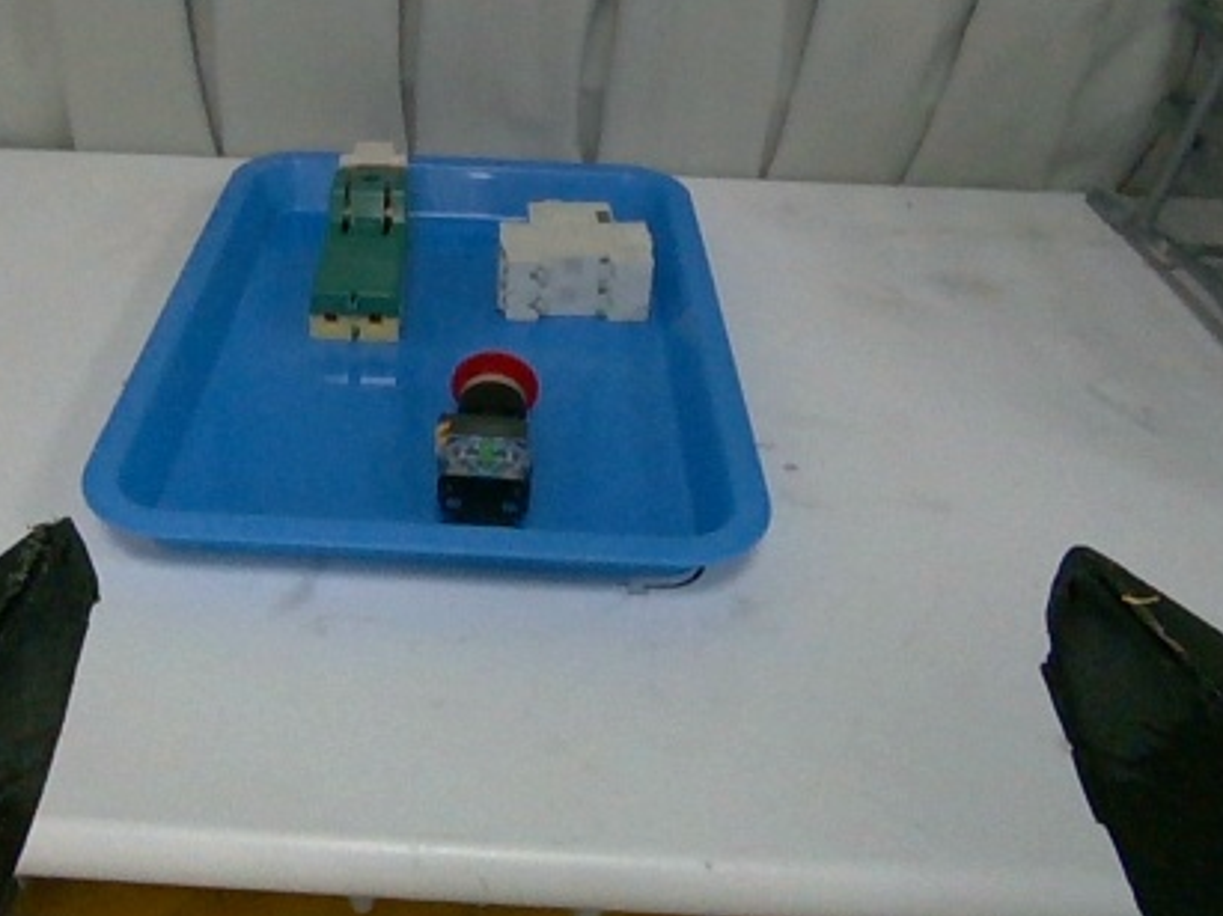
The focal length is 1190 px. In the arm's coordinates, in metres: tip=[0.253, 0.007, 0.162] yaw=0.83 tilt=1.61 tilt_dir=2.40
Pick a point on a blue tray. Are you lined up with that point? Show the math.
Blue tray: at (239, 453)
Where the gripper would land if lowered vertically: below the picture
Error right in the picture ≈ -0.090 m
Error up in the picture ≈ 0.344 m
Picture right, in the arm's axes = (cos(yaw), sin(yaw)) = (cos(0.83), sin(0.83)) = (0.675, 0.738)
Picture up, in the arm's axes = (-sin(yaw), cos(yaw)) = (-0.738, 0.675)
Move = error right × picture right + error up × picture up = -0.090 × (0.675, 0.738) + 0.344 × (-0.738, 0.675) = (-0.315, 0.166) m
Target = tip + move = (0.253, 0.007) + (-0.315, 0.166) = (-0.062, 0.173) m
Distance to move = √((-0.315)² + 0.166²) = 0.356 m
Lined up (within 0.02 m)? 0.356 ≥ 0.02, so no
